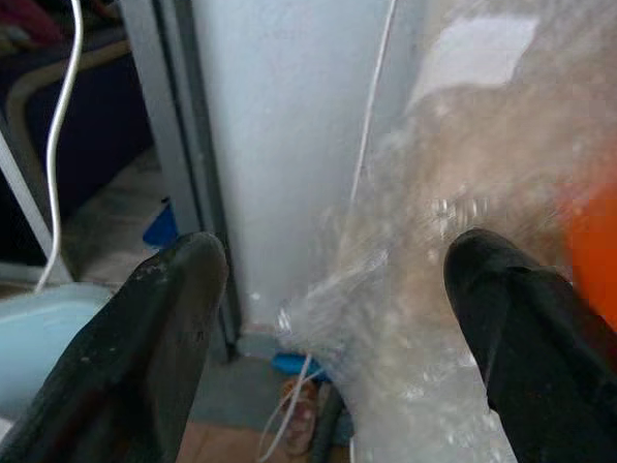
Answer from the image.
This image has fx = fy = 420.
Please report the distance between the lens and point column 197, row 59.
Answer: 645 mm
If I'm looking through this camera, how far away is point column 505, row 430?
Answer: 76 mm
Which of point column 543, row 282 or point column 119, row 261 is the shorter distance from the camera?
Answer: point column 543, row 282
Give the depth of point column 358, row 27 relative to the camera.
Answer: 582 mm
